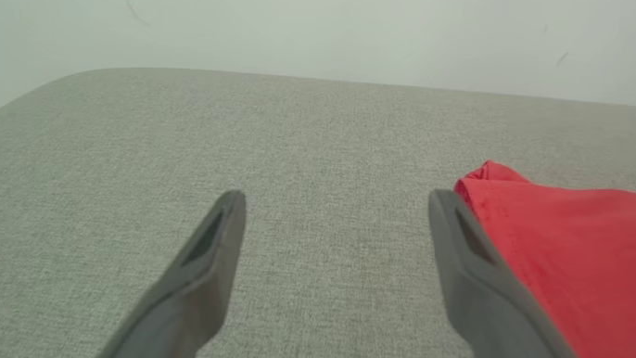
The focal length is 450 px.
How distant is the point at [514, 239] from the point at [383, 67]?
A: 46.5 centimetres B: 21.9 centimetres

A

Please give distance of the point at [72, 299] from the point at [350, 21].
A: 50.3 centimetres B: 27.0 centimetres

A

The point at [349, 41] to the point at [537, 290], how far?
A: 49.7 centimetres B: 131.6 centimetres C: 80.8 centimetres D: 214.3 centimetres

A

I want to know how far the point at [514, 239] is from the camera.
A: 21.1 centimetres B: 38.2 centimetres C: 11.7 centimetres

A

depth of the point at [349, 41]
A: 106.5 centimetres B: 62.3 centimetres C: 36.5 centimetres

B

